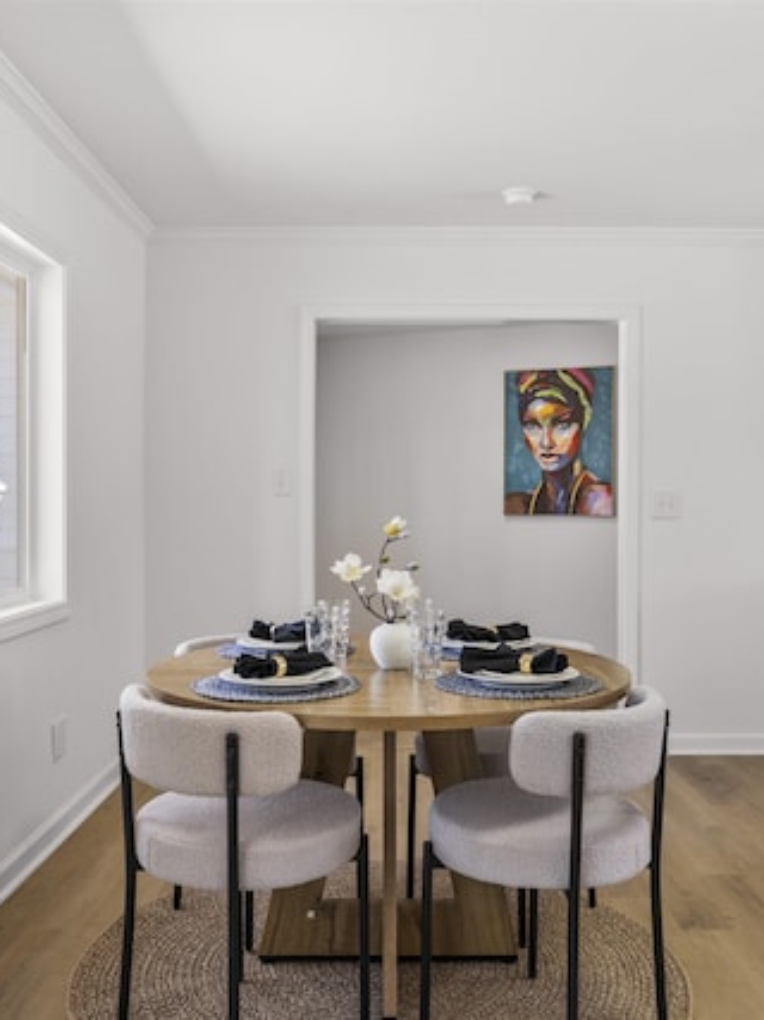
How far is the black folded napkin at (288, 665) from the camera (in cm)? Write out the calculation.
Opposite edges: (232, 668), (333, 663)
True span ≈ 23.2 cm
Span in pixels = √((333 - 232)² + (668 - 663)²) = 101 px
Focal length ≈ 930 px
Depth = focal length · true span / span in pixels = 930 · 23.2 / 101 = 213.6 cm
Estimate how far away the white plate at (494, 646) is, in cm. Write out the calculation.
Opposite edges: (442, 645), (534, 644)
True span ≈ 25.5 cm
Span in pixels = √((534 - 442)² + (645 - 644)²) = 92 px
Depth = focal length · true span / span in pixels = 930 · 25.5 / 92 = 257.8 cm
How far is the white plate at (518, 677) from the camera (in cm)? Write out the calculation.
Opposite edges: (460, 676), (580, 673)
True span ≈ 27.5 cm
Span in pixels = √((580 - 460)² + (676 - 673)²) = 120 px
Depth = focal length · true span / span in pixels = 930 · 27.5 / 120 = 213.1 cm
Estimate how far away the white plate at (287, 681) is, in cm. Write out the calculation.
Opposite edges: (218, 678), (345, 675)
True span ≈ 28.4 cm
Span in pixels = √((345 - 218)² + (678 - 675)²) = 127 px
Depth = focal length · true span / span in pixels = 930 · 28.4 / 127 = 208.0 cm
